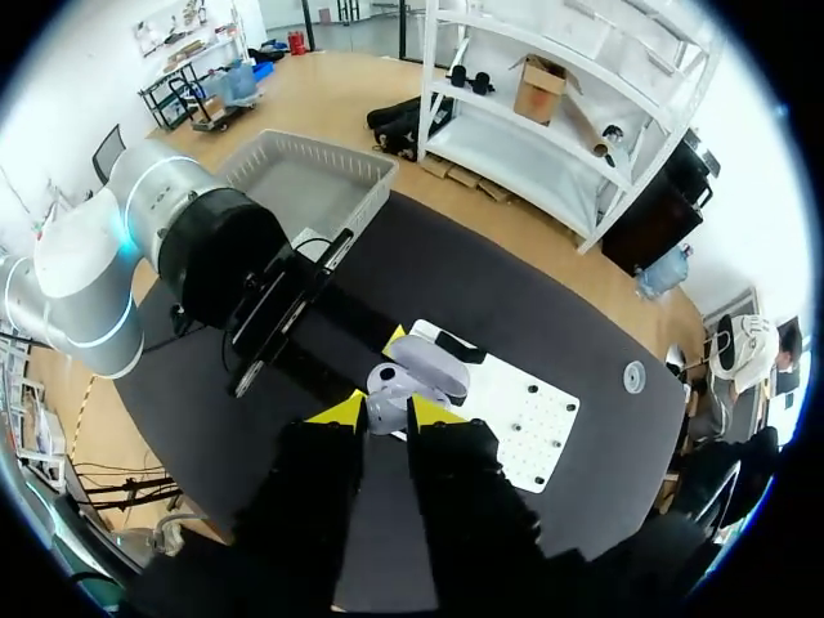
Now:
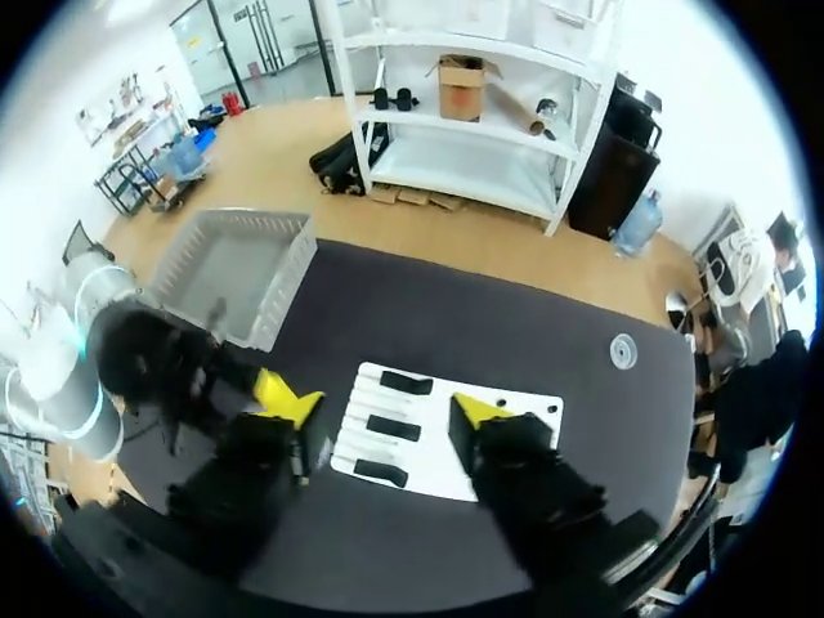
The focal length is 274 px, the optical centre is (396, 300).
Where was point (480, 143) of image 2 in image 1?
[541, 146]
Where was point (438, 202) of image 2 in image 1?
[485, 189]
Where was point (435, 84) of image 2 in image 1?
[517, 78]
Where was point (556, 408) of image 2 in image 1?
[574, 408]
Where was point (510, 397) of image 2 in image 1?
[541, 386]
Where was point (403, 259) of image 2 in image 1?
[471, 232]
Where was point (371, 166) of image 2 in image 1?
[429, 136]
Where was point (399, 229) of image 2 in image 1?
[442, 204]
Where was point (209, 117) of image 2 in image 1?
[270, 51]
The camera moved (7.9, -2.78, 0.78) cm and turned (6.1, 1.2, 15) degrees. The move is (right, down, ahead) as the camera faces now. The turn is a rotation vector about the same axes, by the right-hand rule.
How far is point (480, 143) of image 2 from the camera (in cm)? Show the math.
In image 1: (541, 146)
Lens distortion: too large to triangulate
Depth ~ 153.0 cm
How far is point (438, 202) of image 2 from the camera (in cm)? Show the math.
In image 1: (485, 189)
Lens distortion: too large to triangulate
Depth ~ 147.4 cm
